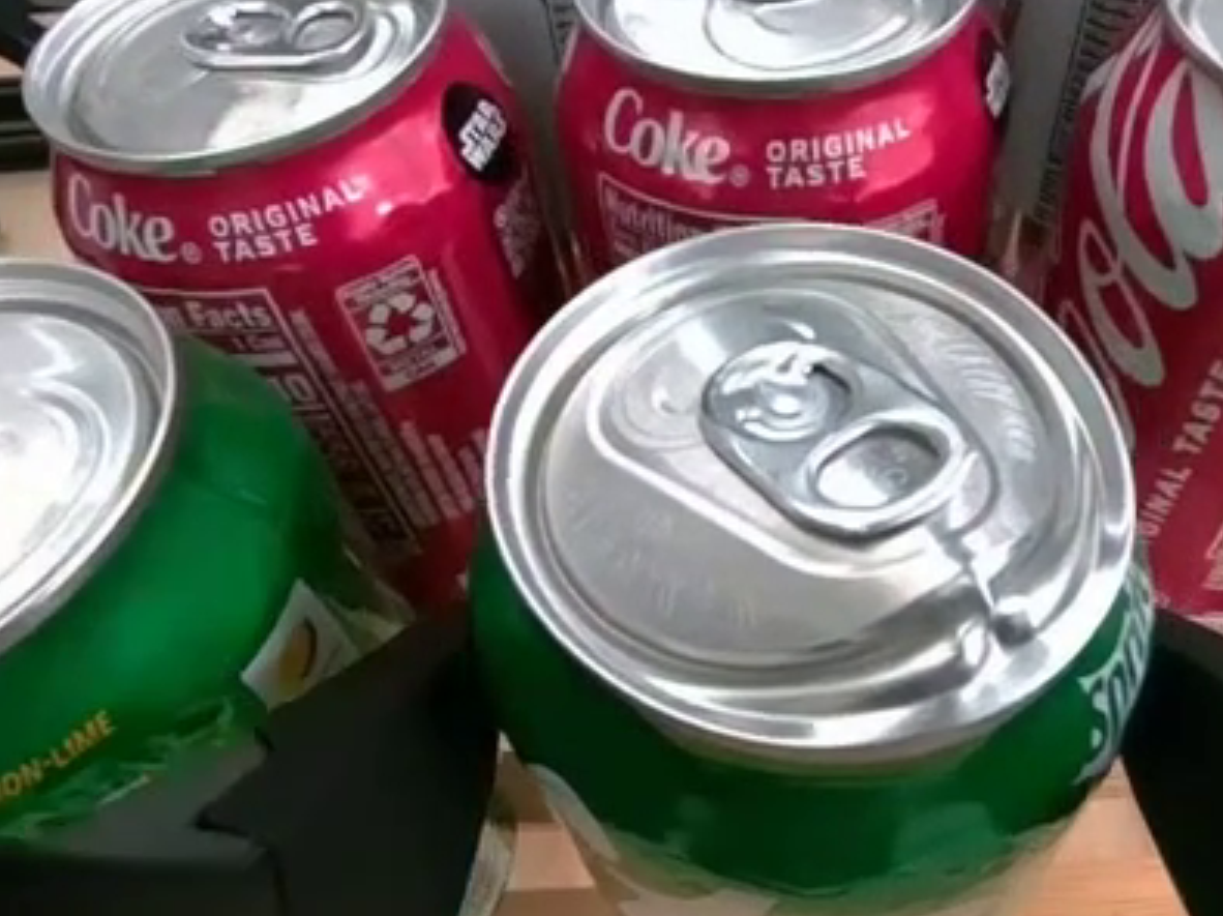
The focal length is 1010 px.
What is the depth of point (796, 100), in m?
0.122
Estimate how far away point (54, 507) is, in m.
0.088
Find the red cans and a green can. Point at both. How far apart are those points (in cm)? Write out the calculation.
Red cans: at (280, 218), depth ~ 12.2 cm
Green can: at (805, 622), depth ~ 7.6 cm
Difference in the image plane ~ 7.3 cm
Depth difference = 12.2 - 7.6 = 4.6 cm
Distance = sqrt(difference in the image plane**2 + depth difference**2) = sqrt(7.3**2 + 4.6**2) = 8.6 cm
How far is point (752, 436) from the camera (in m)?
0.085
